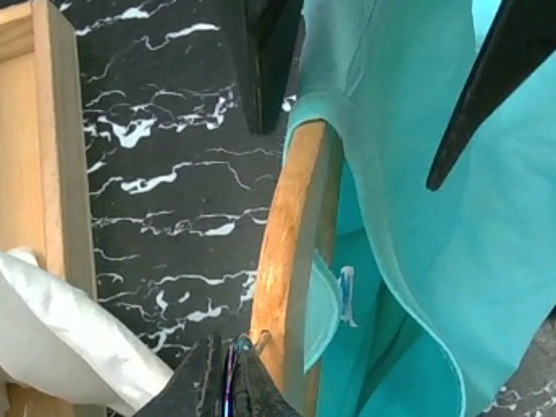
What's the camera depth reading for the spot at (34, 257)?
52.3 centimeters
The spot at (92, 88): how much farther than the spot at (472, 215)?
14.7 centimeters
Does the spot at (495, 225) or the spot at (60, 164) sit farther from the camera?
The spot at (60, 164)
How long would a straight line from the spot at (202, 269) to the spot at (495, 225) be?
22.8 centimeters
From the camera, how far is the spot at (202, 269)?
52.4 centimeters
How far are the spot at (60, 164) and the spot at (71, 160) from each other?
2.4 centimeters
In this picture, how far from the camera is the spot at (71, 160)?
55.5 centimeters
